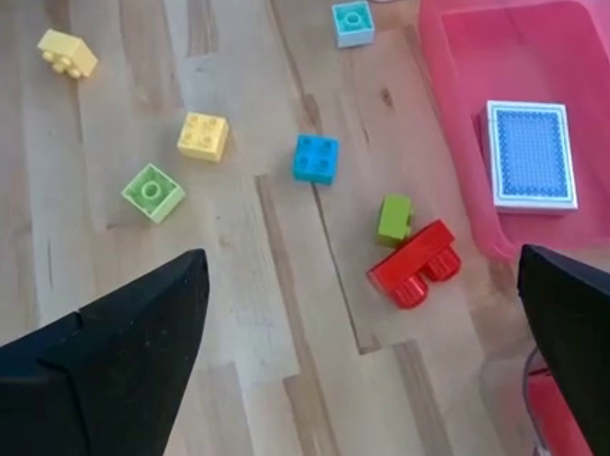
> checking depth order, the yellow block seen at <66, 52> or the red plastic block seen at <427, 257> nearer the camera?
the red plastic block
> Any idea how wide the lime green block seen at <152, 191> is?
around 3.7 cm
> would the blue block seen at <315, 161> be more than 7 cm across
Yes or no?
no
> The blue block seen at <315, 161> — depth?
around 36.4 cm
